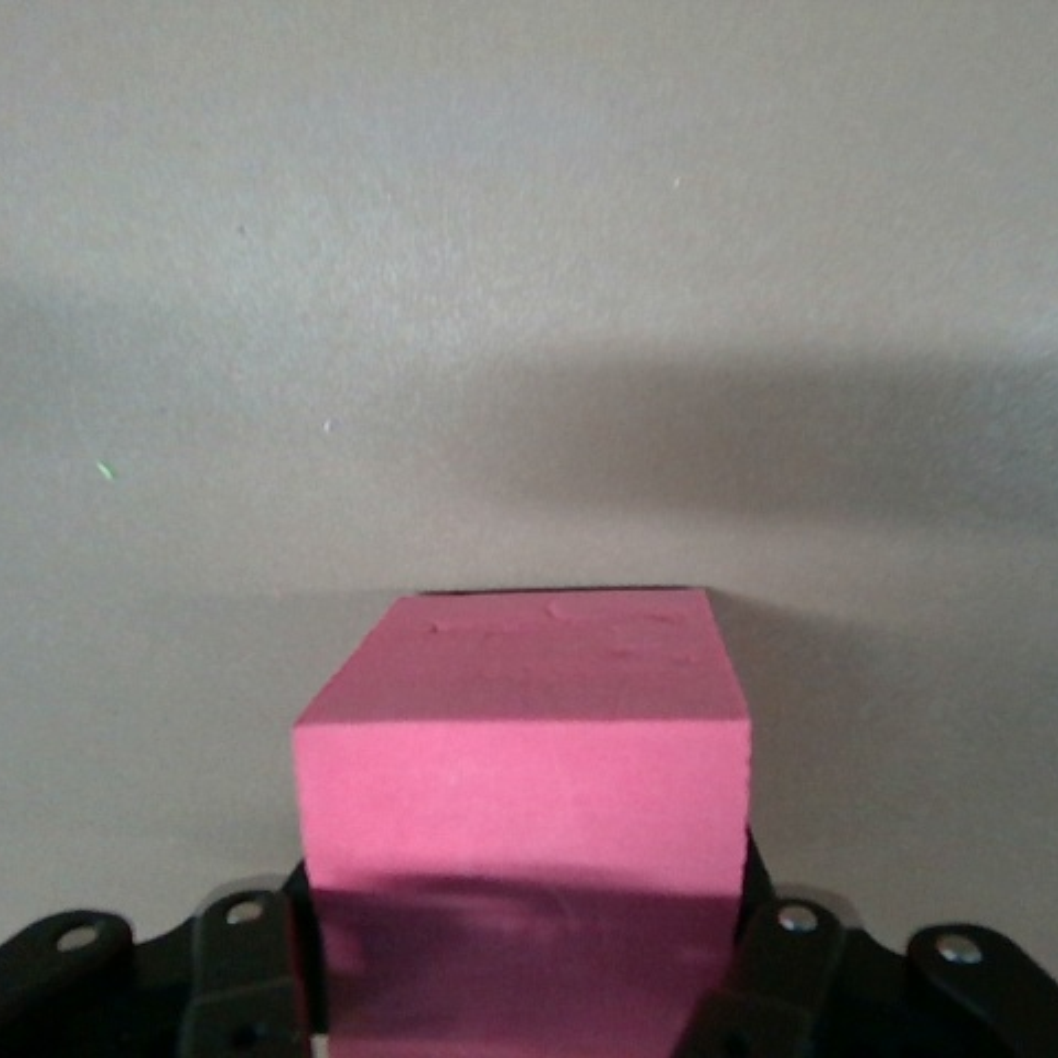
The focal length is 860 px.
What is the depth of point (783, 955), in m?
0.106
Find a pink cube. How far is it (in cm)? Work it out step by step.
Location: (525, 759)
Opposite edges: (303, 824), (743, 824)
Apparent span = 743 - 303 = 440 px
Actual span ≈ 6.0 cm
Distance from the camera = focal length × actual span / apparent span = 860 × 6.0 / 440 = 11.7 cm
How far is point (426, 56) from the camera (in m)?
0.155
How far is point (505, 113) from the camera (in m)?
0.156
